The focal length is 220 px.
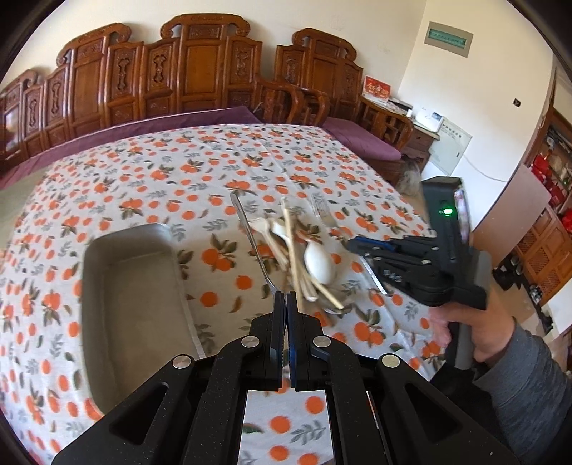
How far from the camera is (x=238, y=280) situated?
27.1 centimetres

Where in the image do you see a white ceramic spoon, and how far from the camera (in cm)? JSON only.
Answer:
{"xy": [318, 265], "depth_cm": 28.1}

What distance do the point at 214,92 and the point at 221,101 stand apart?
7.4 centimetres

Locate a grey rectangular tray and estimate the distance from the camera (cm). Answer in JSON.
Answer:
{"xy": [132, 297], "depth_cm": 21.6}

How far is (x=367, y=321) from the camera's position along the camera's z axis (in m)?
0.266

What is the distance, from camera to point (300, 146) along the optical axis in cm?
59.2

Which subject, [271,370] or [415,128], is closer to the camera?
[271,370]

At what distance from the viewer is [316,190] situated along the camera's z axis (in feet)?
1.463

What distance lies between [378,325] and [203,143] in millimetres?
553

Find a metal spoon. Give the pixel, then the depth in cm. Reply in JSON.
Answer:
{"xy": [250, 236], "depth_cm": 32.3}

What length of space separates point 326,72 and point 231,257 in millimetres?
1521

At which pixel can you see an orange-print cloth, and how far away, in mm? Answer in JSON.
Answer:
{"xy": [179, 172], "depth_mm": 402}

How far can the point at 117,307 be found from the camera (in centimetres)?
20.2

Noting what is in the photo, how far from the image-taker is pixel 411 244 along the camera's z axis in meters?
0.232

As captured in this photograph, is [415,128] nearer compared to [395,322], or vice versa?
[395,322]

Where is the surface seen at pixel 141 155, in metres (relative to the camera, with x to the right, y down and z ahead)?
(-0.359, -0.220, 0.429)

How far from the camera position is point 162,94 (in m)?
0.868

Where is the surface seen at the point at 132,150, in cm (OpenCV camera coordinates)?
(-40.7, -24.8, 44.1)

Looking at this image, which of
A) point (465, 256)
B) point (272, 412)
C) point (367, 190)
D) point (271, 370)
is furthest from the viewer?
point (367, 190)

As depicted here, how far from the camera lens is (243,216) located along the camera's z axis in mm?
347

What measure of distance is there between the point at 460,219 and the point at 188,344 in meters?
0.281
